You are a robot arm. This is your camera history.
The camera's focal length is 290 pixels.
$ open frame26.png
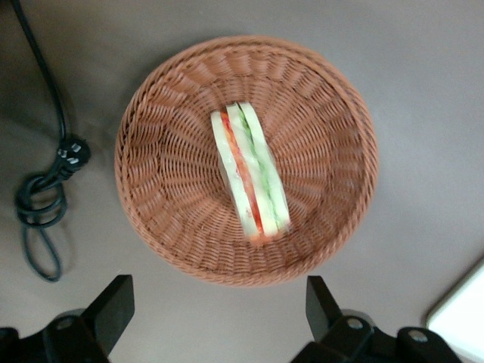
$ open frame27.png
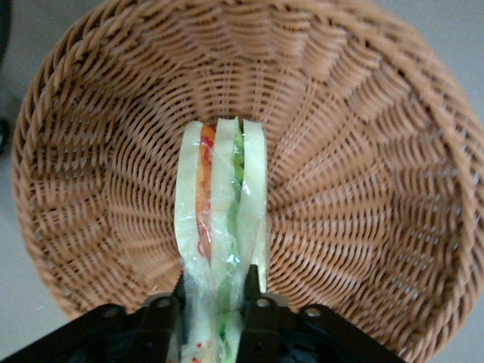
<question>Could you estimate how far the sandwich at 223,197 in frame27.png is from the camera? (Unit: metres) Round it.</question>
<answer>0.15 metres</answer>
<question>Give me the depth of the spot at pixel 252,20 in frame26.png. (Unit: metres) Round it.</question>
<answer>0.32 metres</answer>
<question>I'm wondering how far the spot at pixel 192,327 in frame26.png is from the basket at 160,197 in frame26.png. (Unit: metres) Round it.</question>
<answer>0.24 metres</answer>
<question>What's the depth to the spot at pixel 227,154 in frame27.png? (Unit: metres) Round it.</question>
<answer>0.16 metres</answer>
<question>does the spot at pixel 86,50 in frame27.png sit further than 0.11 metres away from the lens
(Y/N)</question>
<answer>Y</answer>
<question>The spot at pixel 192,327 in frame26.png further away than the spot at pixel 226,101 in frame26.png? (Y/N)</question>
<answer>Y</answer>
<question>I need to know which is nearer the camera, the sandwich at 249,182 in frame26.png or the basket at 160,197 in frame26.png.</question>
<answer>the sandwich</answer>
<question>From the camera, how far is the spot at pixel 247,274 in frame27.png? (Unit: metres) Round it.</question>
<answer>0.14 metres</answer>
